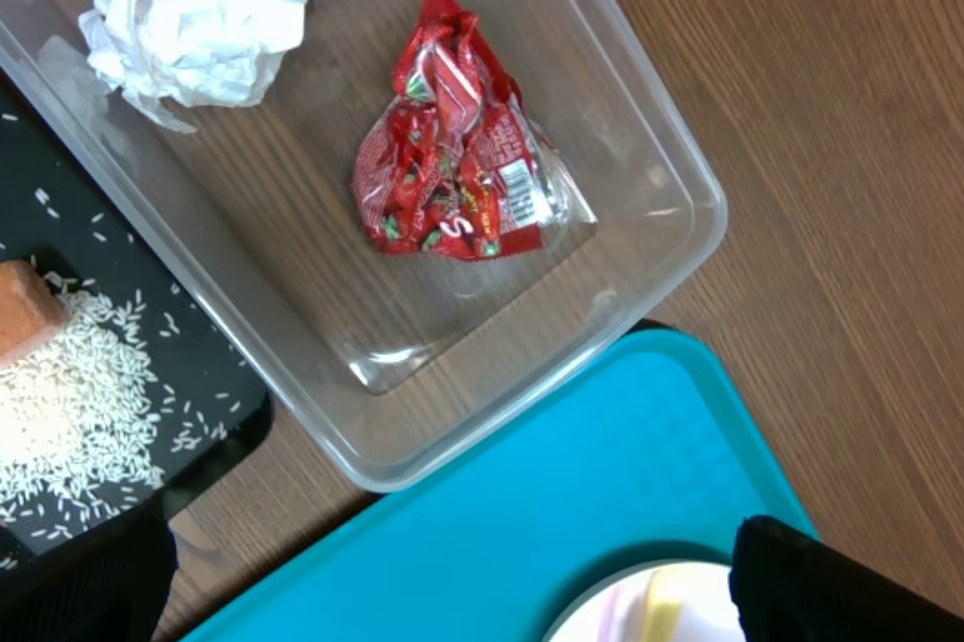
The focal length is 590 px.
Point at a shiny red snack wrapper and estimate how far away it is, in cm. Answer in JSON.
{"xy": [455, 197], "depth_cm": 28.7}
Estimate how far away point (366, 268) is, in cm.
31.2
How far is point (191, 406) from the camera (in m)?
0.303
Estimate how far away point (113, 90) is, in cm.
26.0
